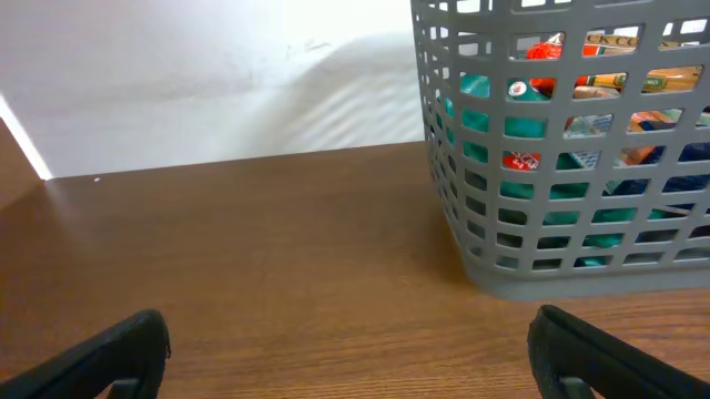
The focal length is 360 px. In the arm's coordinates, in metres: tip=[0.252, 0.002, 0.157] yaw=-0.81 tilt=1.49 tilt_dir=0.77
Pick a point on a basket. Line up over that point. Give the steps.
Basket: at (590, 227)
Spot straight below the gripper: below the image
Gap right in the image ≈ 0.156 m
Gap up in the image ≈ 0.139 m
Image right, in the arm's axes = (cos(yaw), sin(yaw)) = (cos(-0.81), sin(-0.81)) = (0.689, -0.724)
Image up, in the arm's axes = (-sin(yaw), cos(yaw)) = (0.724, 0.689)
Move = gap right × image right + gap up × image up = 0.156 × (0.689, -0.724) + 0.139 × (0.724, 0.689) = (0.208, -0.017) m
Goal = tip + move = (0.252, 0.002) + (0.208, -0.017) = (0.460, -0.015) m
Distance to move = √(0.208² + (-0.017)²) = 0.209 m
Lined up already (within 0.02 m)? 0.209 ≥ 0.02, so no
